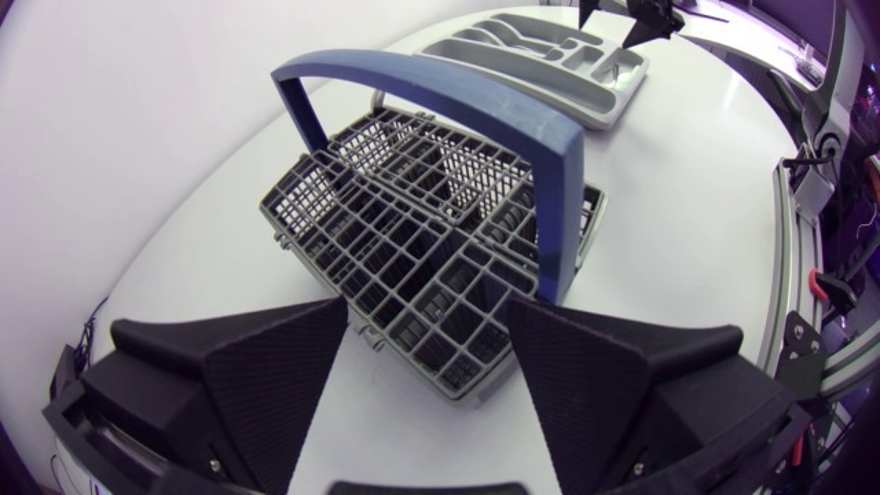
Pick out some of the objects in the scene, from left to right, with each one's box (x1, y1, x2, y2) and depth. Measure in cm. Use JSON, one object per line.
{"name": "gray dishwasher cutlery basket", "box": [261, 51, 604, 403], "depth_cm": 17.8}
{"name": "gray plastic cutlery tray", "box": [417, 14, 649, 131], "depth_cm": 37.9}

